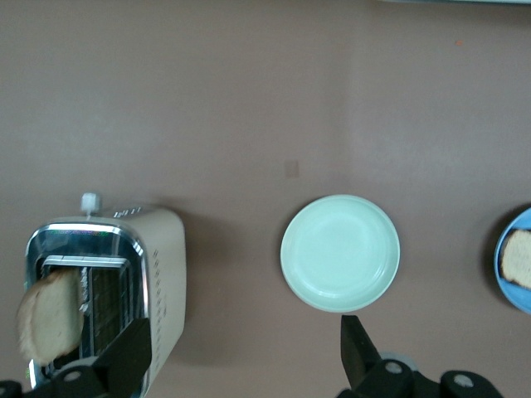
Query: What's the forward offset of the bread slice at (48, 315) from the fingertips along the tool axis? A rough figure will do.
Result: Looks like 20 cm.
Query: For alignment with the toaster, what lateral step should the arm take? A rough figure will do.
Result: Best guess: 16 cm to the left.
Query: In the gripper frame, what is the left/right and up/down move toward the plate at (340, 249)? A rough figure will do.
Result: Go 13 cm to the right and 5 cm down.
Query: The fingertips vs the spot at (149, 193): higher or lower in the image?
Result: In the image, the fingertips appear lower than the spot at (149, 193).
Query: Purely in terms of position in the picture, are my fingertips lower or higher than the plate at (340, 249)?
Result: The fingertips are lower in the picture.
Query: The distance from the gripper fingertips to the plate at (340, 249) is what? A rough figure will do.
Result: I'd put it at 41 cm.
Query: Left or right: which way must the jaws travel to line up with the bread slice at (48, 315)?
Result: Left, I think.
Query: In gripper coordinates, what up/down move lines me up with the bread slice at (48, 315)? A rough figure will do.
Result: You'd move 9 cm down.
